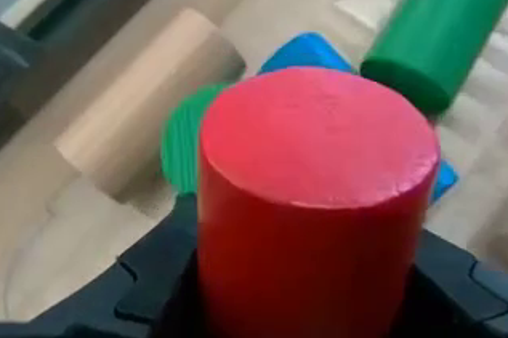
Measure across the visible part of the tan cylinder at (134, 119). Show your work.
Actual size ≈ 5.9 cm
Endpoints: (83, 172), (217, 34)
Size in pixels = √((217 - 83)² + (172 - 34)²) = 192 px
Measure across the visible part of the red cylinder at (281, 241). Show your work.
Actual size ≈ 2.7 cm
Endpoints: (199, 241), (415, 241)
Size in pixels = 415 - 199 = 216 px
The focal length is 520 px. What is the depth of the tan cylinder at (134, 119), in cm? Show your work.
Distance from the camera = focal length · actual size / size in pixels = 520 · 5.9 / 192 = 16.0 cm
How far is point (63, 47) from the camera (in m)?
0.184
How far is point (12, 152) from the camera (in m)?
0.193
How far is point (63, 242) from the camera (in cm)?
17.7
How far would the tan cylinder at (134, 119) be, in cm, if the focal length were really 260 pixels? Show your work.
Distance from the camera = focal length · actual size / size in pixels = 260 · 5.9 / 192 = 8.0 cm
